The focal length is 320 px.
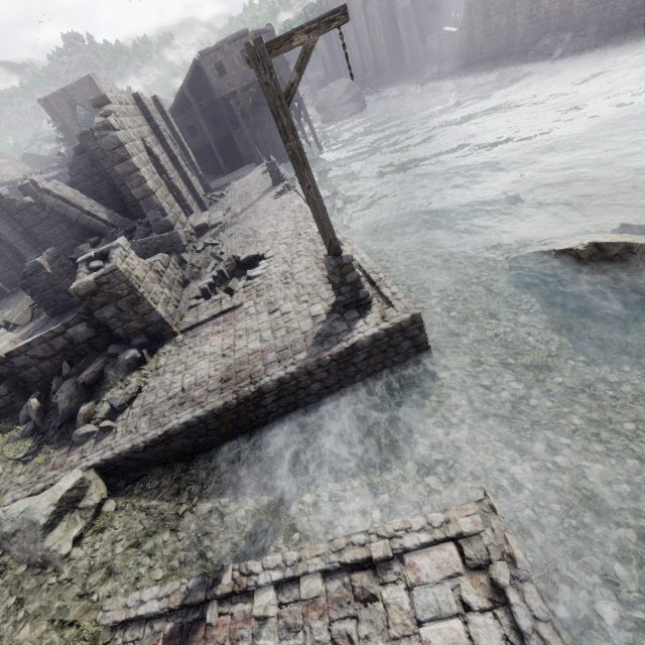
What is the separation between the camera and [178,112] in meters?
32.6

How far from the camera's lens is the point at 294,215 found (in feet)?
44.8

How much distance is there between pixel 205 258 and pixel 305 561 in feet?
36.0

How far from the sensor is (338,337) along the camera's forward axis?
21.8 feet

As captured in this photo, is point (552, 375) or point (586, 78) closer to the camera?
point (552, 375)

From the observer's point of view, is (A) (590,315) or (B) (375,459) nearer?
(B) (375,459)

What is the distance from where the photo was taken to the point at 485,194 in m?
13.4

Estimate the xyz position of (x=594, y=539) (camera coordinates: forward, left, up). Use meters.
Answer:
(4.35, -3.66, -2.93)

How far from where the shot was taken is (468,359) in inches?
283

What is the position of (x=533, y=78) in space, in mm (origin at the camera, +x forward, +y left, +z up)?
(23078, -15109, 17489)

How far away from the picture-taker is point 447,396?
660 cm

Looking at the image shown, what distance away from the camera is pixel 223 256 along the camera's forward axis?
12.8m

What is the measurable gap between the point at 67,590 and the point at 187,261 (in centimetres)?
1013

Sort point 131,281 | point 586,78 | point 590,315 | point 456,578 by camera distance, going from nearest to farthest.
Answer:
point 456,578
point 590,315
point 131,281
point 586,78

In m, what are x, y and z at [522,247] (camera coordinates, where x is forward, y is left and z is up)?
(9.09, -5.64, 2.12)

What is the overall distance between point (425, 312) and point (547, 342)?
283 centimetres

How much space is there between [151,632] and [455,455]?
16.9 feet

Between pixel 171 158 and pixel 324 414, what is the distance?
18.7 metres

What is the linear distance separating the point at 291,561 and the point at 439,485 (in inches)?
103

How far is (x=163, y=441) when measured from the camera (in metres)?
6.36

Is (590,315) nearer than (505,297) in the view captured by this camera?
Yes

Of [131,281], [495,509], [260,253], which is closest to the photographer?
[495,509]

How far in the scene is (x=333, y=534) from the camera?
5.16 m
